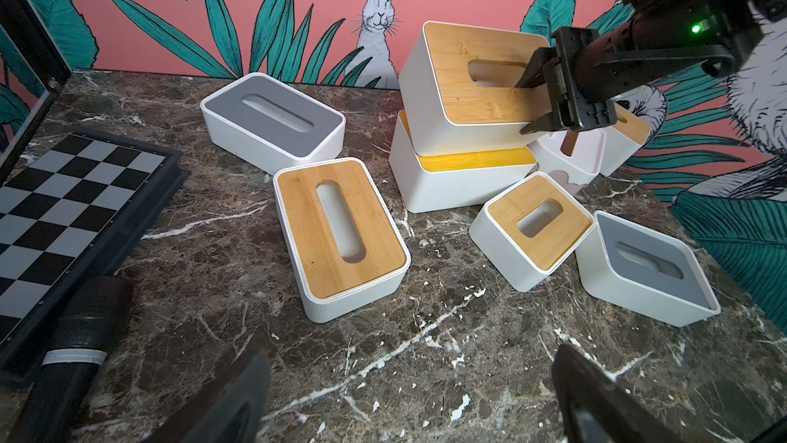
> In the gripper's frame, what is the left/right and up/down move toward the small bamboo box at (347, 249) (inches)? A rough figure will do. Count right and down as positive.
-3, 5
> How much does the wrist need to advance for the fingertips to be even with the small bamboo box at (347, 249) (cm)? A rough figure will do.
22
